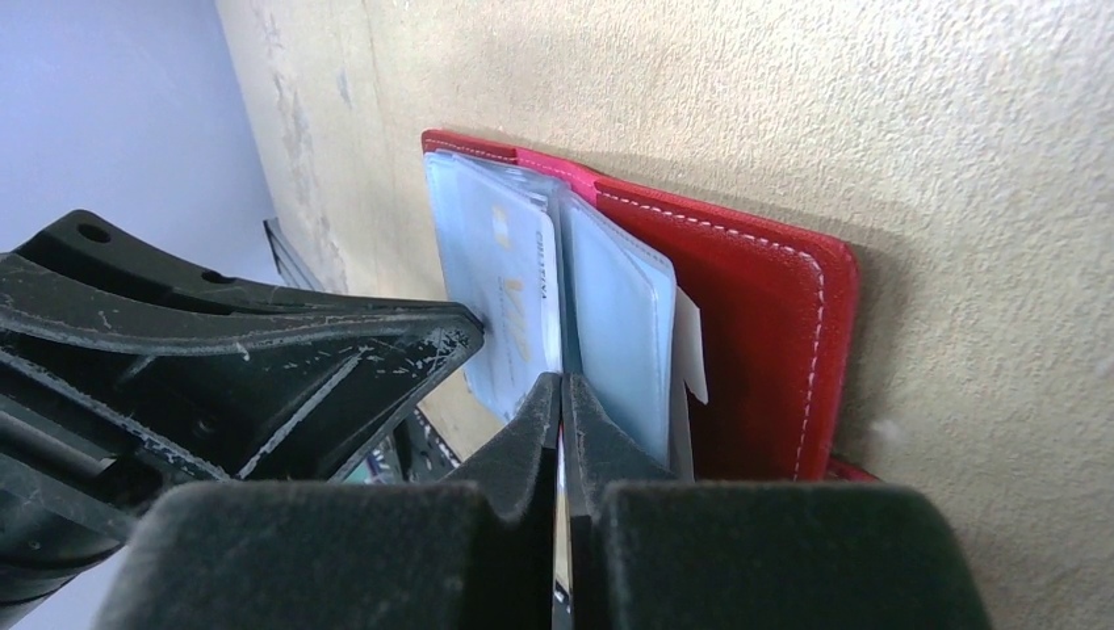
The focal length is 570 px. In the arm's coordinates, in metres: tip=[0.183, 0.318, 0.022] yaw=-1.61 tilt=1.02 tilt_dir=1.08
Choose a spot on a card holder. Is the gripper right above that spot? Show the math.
Card holder: pixel (767, 274)
Going straight down, the gripper lands at: (603, 366)
Offset right in the picture ≈ 0.049 m
Offset up in the picture ≈ 0.046 m
Picture right, in the arm's axes = (cos(yaw), sin(yaw)) = (cos(-1.61), sin(-1.61)) = (-0.039, -0.999)
Picture up, in the arm's axes = (-sin(yaw), cos(yaw)) = (0.999, -0.039)
Move = offset right * picture right + offset up * picture up = 0.049 * (-0.039, -0.999) + 0.046 * (0.999, -0.039) = (0.044, -0.051) m
Goal = tip + move = (0.183, 0.318) + (0.044, -0.051) = (0.227, 0.267) m
Distance to move = sqrt(0.044^2 + (-0.051)^2) = 0.067 m
Lined up (within 0.02 m)? 0.067 >= 0.02, so no
